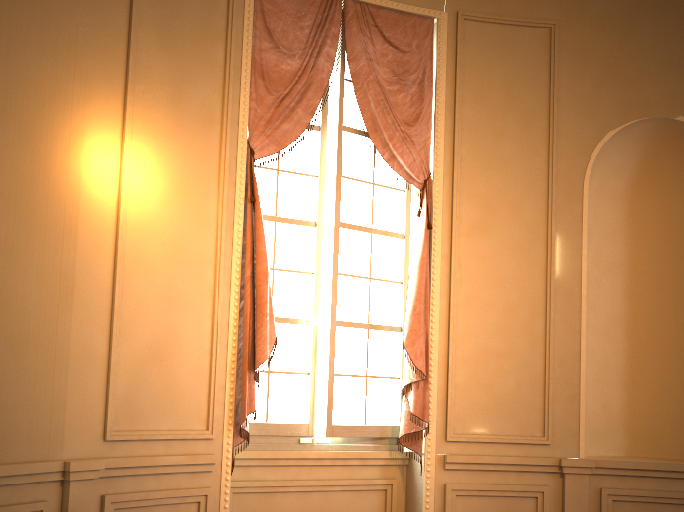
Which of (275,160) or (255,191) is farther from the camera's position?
(275,160)

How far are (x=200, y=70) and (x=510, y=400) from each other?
2.79 meters

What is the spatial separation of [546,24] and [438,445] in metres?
2.89

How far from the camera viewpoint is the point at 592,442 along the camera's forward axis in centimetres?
588

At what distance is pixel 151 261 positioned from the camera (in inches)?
178

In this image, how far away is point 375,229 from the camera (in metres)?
5.67

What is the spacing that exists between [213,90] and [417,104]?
1.44 meters

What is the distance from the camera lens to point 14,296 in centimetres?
380

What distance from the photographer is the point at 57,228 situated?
4.05 m

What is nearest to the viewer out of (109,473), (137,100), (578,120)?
(109,473)

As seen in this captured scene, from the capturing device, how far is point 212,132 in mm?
4907

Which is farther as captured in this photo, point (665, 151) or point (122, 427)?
point (665, 151)

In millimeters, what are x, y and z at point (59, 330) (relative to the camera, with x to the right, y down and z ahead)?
(-1318, 348, 4025)

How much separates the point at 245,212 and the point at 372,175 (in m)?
1.03

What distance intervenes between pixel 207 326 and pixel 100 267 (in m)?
0.74

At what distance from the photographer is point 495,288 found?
5683 mm

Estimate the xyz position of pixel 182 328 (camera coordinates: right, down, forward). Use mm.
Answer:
(-856, 391, 4648)

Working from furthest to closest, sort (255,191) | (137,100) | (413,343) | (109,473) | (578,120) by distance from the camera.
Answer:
(578,120) → (413,343) → (255,191) → (137,100) → (109,473)

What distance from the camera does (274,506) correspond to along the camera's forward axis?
5.16m

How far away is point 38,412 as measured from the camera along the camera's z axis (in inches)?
153

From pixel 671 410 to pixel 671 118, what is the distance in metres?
1.96

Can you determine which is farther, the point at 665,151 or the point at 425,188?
the point at 665,151

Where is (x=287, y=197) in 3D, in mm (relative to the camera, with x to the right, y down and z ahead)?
(-338, -365, 5454)
